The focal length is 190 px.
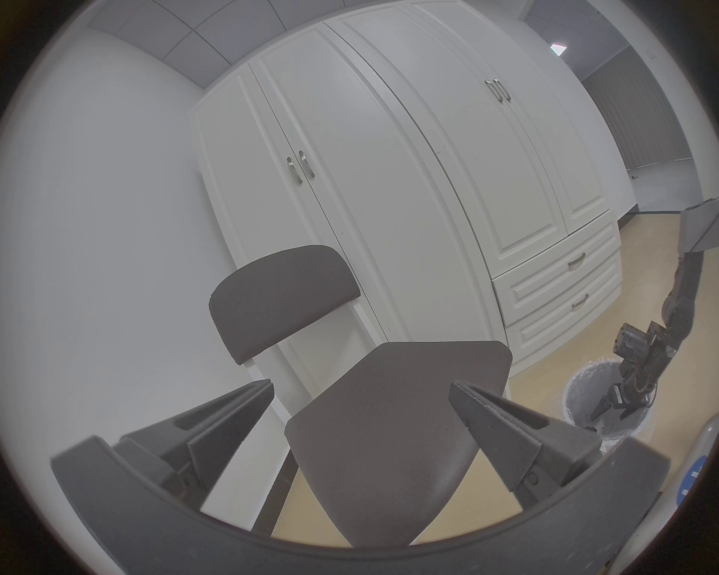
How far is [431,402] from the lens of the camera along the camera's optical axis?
26.8 cm

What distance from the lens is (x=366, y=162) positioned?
0.543 m

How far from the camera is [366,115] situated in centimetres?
50.7

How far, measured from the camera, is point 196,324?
0.613 meters

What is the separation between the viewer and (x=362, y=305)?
0.635 meters

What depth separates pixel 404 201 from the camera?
554 millimetres

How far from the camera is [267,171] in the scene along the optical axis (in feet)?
1.907

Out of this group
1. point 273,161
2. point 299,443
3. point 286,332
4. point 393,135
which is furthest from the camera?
point 273,161

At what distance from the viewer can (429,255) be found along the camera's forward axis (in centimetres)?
57.9

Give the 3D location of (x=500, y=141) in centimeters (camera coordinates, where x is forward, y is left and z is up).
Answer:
(46.6, -47.8, 49.8)

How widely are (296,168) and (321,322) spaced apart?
1.739ft

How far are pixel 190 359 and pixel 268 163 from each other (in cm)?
74.5

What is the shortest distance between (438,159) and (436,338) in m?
0.586

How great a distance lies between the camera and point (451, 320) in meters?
0.610

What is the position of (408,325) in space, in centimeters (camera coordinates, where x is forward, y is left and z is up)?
(63.1, -16.3, -12.3)

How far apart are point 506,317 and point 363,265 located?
20.99 inches

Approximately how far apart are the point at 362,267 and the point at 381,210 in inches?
7.34

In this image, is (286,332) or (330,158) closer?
(286,332)

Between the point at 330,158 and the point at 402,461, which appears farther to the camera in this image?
the point at 330,158

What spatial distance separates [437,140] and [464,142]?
3.68 inches

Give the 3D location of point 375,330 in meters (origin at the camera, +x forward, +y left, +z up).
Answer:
(0.646, -0.053, -0.142)

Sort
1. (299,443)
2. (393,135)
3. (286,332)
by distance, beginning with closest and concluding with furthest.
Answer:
(299,443)
(286,332)
(393,135)
